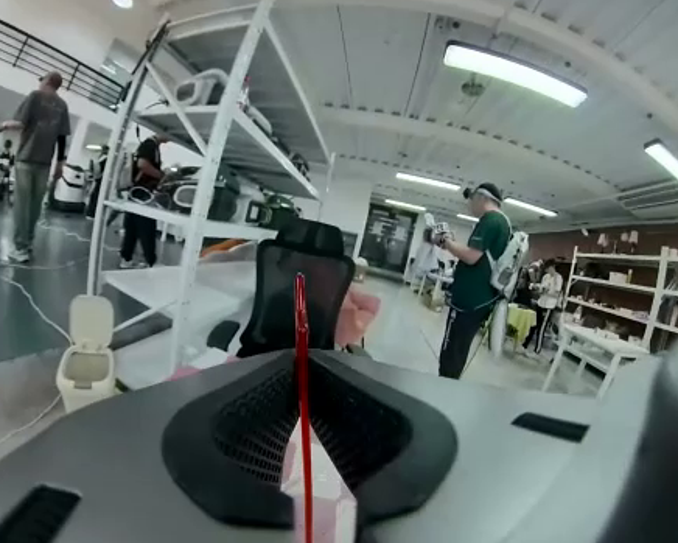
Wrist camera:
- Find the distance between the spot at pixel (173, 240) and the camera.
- approximately 3.860m
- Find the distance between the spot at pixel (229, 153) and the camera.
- approximately 1.145m
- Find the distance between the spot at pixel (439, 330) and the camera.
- approximately 3.695m
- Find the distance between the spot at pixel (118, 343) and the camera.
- approximately 1.034m
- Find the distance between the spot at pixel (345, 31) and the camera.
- approximately 1.432m
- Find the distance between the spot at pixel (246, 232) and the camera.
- approximately 1.003m
